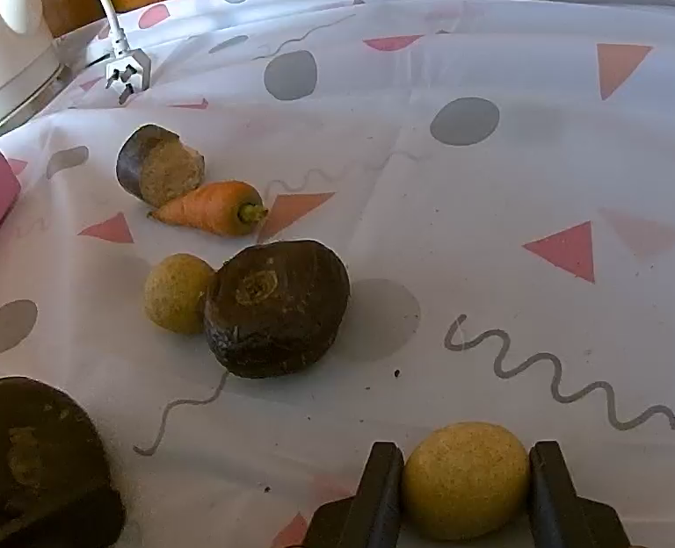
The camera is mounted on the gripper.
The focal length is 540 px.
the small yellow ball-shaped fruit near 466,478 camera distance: 10.1 cm.
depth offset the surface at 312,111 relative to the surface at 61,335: 7.3 cm.
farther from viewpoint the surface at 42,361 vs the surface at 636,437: The surface at 42,361.
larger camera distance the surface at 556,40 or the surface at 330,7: The surface at 330,7.
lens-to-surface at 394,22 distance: 31.9 cm.
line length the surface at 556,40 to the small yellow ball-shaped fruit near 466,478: 20.2 cm.
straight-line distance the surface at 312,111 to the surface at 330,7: 16.7 cm.
